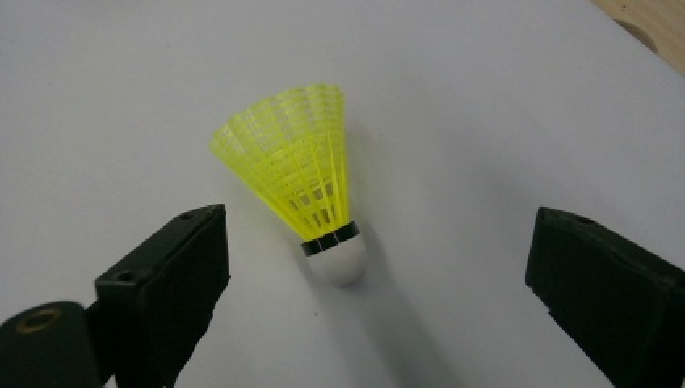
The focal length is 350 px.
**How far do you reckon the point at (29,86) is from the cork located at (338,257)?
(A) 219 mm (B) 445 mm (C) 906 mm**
(A)

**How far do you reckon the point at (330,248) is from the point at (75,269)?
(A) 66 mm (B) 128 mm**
(B)

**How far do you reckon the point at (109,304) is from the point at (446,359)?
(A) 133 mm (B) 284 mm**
(A)

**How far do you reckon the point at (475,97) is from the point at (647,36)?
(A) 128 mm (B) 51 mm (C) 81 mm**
(A)

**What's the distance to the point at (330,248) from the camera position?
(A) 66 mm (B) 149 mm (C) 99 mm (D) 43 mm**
(B)

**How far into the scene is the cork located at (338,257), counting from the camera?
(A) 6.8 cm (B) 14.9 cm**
(B)

